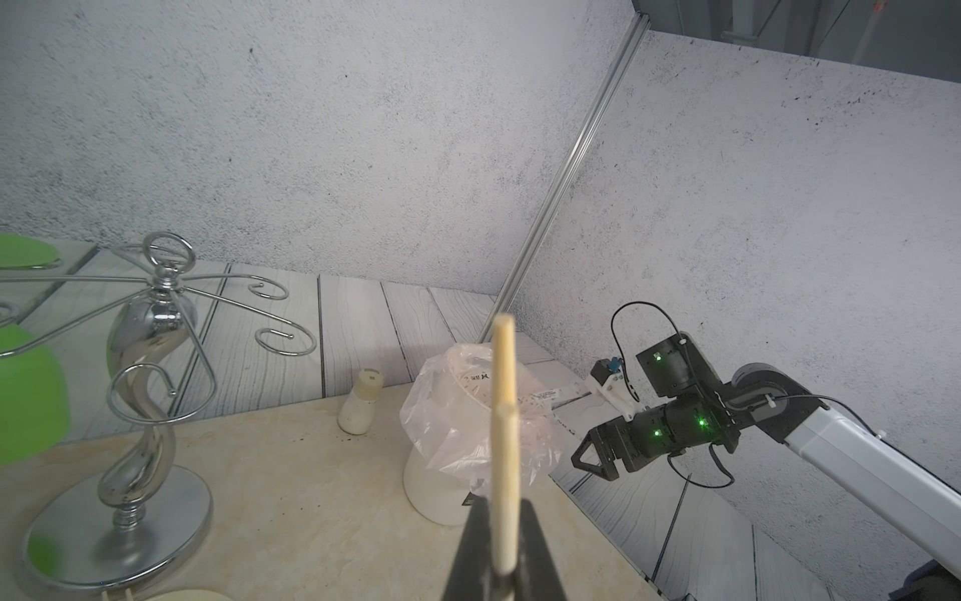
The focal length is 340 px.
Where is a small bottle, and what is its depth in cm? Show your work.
Location: (355, 418)
Edges: (350, 433), (371, 369)
Apparent size = sqrt((371 - 350)^2 + (433 - 369)^2) = 67 px
Real size: about 12.1 cm
Distance from the camera = focal length * real size / apparent size = 340 * 12.1 / 67 = 61.4 cm
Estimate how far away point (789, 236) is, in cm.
60.5
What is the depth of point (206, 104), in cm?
37.5
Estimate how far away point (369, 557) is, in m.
0.475
